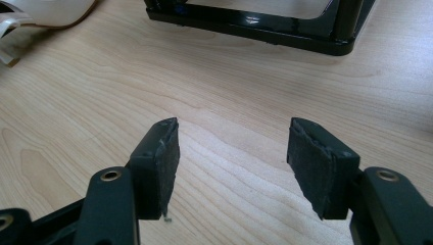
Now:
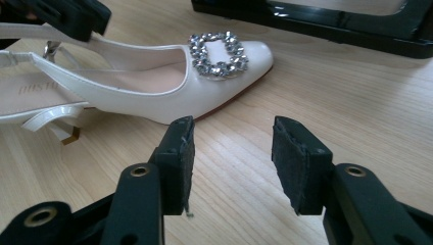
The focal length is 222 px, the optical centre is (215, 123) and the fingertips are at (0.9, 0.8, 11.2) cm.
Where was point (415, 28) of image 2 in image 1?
[331, 30]
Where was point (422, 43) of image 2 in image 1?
[338, 42]
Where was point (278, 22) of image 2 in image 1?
[224, 28]
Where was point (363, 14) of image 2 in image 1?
[294, 18]
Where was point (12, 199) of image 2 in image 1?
out of view
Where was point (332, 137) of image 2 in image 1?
[263, 130]
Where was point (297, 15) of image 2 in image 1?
[242, 21]
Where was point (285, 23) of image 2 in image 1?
[231, 29]
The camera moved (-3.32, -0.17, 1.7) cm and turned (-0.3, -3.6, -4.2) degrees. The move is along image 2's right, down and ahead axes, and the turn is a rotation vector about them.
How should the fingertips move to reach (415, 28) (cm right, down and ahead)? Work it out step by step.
Same point in image 1: (331, 30)
Lens distortion: small
Corrected for the turn = (331, 30) rotated by (0.3, 3.6, 4.2) degrees = (357, 35)
Shift in x = 357 - 415 = -58 px
Pixels from centre = 357 - 215 = 142 px
Depth = (focal length · move right - pixels from centre · move ahead) / shift = (222 · (-3.32) - 142 · 1.7) / (-58) = (-737.04 - 241.4) / (-58) = -978.44 / (-58) = 16.9 cm
Right of the camera = (x - centre x) · depth / focal length = (415 - 215) · 16.9 / 222 = 15.2 cm
Down from the camera = (y - centre y) · depth / focal length = (28 - 123) · 16.9 / 222 = -7.2 cm
From the fingertips = (right, down, depth) - fingertips = (15.2, -7.2, 16.9) - (0.9, 0.8, 11.2) = (14.3, -8.0, 5.7) cm
If I closed now, would that point be between the fingertips? no
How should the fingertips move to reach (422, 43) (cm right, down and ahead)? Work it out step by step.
Same point in image 1: (338, 42)
Lens distortion: small
Corrected for the turn = (338, 42) rotated by (0.3, 3.6, 4.2) degrees = (363, 48)
Shift in x = 363 - 422 = -59 px
Pixels from centre = 363 - 215 = 148 px
Depth = (focal length · move right - pixels from centre · move ahead) / shift = (222 · (-3.32) - 148 · 1.7) / (-59) = (-737.04 - 251.6) / (-59) = -988.64 / (-59) = 16.8 cm
Right of the camera = (x - centre x) · depth / focal length = (422 - 215) · 16.8 / 222 = 15.7 cm
Down from the camera = (y - centre y) · depth / focal length = (43 - 123) · 16.8 / 222 = -6.1 cm
From the fingertips = (right, down, depth) - fingertips = (15.7, -6.1, 16.8) - (0.9, 0.8, 11.2) = (14.8, -6.9, 5.6) cm
If I closed now, would that point be between the fingertips? no
